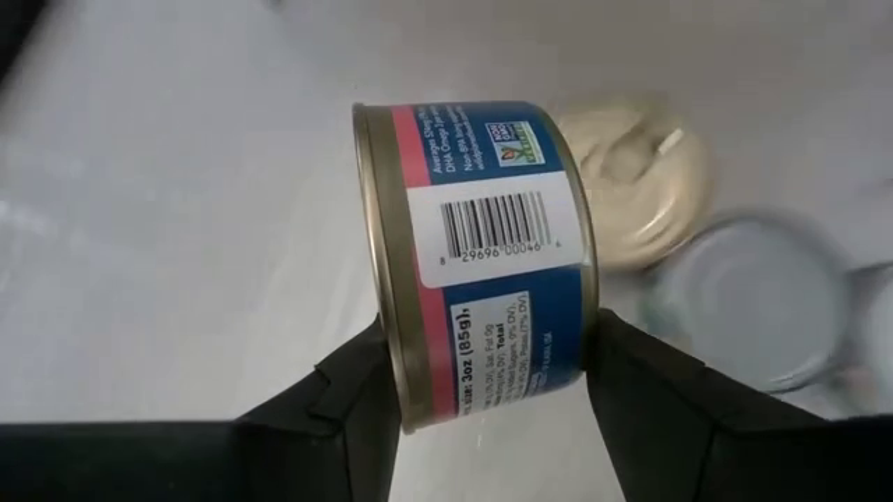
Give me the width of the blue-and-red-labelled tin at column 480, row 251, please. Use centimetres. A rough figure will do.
4 centimetres

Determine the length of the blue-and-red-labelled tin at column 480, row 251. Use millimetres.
62 millimetres

